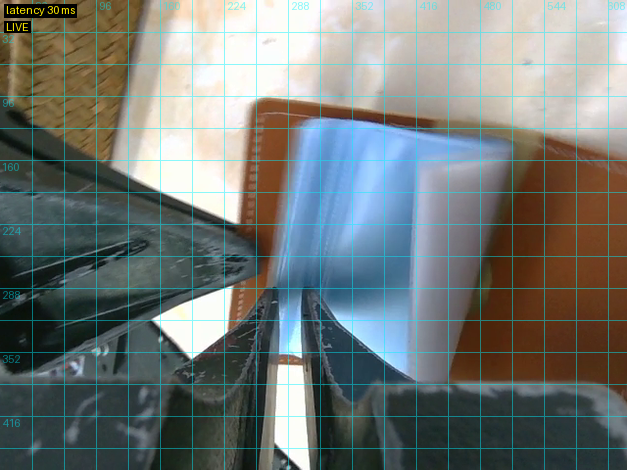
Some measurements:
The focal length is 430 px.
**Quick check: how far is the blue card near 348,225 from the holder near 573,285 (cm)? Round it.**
approx. 7 centimetres

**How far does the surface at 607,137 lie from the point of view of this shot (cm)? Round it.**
approx. 13 centimetres

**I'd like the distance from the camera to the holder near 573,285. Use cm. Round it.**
approx. 14 centimetres

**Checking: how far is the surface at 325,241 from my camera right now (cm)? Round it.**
approx. 14 centimetres

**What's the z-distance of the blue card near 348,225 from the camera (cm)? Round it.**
approx. 14 centimetres

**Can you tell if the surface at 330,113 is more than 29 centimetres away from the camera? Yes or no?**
no

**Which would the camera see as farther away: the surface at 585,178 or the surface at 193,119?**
the surface at 193,119

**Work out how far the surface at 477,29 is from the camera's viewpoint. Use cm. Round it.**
approx. 14 centimetres

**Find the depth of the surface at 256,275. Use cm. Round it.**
approx. 14 centimetres

